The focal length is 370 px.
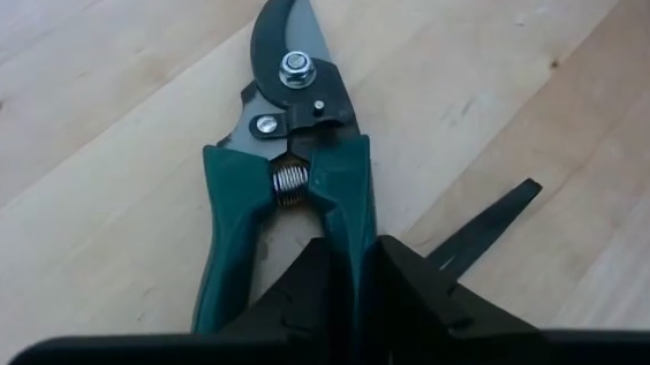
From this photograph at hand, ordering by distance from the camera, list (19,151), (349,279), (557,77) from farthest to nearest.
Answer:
1. (557,77)
2. (19,151)
3. (349,279)

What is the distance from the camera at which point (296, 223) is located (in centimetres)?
10.9

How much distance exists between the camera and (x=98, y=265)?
4.06 inches

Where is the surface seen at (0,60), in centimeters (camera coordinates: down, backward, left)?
(-4.1, -12.0, 10.8)

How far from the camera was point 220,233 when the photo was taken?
0.10 meters

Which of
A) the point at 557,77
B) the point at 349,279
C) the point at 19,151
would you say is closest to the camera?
the point at 349,279

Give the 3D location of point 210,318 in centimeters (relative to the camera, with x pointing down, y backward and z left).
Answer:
(3.4, -9.2, 2.9)

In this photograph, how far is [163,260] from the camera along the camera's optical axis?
0.344ft

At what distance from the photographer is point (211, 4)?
13.1 centimetres

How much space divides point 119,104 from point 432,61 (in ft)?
0.35

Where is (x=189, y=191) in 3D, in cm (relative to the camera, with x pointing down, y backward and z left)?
(0.3, -11.1, 4.1)

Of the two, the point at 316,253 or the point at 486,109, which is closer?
the point at 316,253

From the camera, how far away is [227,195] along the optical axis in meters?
0.10

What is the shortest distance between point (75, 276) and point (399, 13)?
0.445ft

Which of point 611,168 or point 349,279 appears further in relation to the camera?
point 611,168

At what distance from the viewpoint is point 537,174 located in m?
0.12

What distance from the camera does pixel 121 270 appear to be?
10.3 cm

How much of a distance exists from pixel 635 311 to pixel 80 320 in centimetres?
15.7

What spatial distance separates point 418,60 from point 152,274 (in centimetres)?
11.0

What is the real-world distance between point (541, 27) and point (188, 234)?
0.14m

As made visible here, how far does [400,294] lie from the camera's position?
7.8cm

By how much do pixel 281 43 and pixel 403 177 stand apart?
5.7 centimetres

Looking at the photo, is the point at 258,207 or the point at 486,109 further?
the point at 486,109
